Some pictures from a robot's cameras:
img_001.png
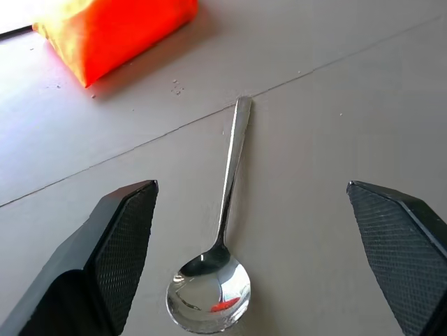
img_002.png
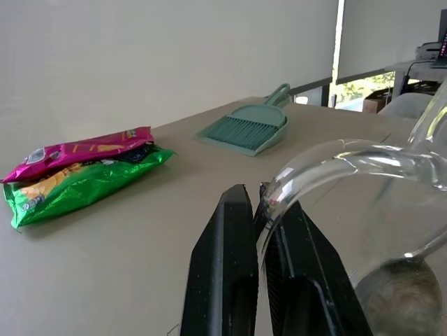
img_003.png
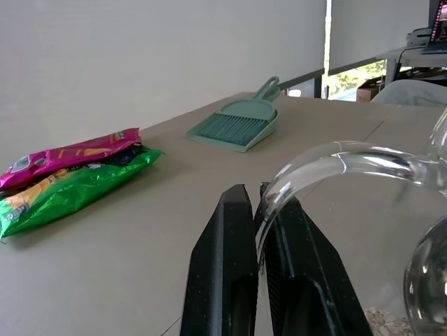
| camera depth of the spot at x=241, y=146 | 433 millimeters |
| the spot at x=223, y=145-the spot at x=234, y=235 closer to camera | the spot at x=234, y=235 |
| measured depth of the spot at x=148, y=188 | 363 millimeters |
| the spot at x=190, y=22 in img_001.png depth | 316 millimeters |
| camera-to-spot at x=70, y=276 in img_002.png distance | 236 millimeters |
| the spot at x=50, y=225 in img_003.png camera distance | 311 millimeters |
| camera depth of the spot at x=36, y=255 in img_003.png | 268 millimeters |
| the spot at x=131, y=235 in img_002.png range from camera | 281 millimeters |
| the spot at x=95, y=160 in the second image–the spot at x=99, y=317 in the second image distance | 237 millimeters |
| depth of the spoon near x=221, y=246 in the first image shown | 165 millimeters |
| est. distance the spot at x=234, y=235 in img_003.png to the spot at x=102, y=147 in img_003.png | 408 millimeters |
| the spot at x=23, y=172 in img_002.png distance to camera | 358 millimeters |
